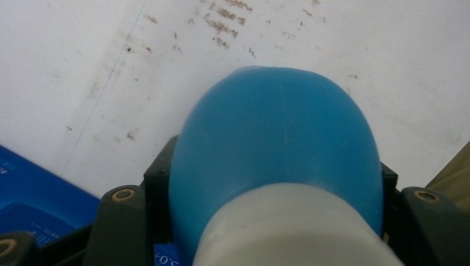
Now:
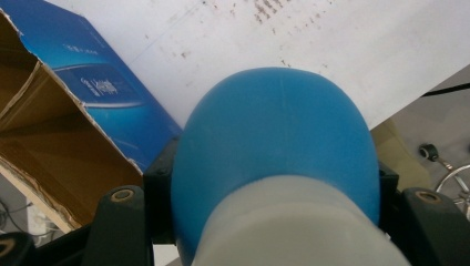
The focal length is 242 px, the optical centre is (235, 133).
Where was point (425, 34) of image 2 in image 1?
out of view
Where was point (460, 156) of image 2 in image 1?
out of view
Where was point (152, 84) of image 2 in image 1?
[104, 191]
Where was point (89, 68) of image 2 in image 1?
out of view
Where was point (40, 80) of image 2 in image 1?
out of view
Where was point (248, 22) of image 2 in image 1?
[207, 54]
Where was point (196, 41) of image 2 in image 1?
[141, 110]
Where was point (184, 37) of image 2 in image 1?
[121, 110]
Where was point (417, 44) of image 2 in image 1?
out of view
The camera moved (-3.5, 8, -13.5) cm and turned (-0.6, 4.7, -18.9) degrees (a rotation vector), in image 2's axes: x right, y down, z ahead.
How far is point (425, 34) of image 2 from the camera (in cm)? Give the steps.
Same point in image 1: out of view, so can't triangulate
Depth by eye ≈ 33.6 cm
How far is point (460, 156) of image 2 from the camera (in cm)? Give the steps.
Same point in image 1: out of view, so can't triangulate
Depth by eye ≈ 107.6 cm
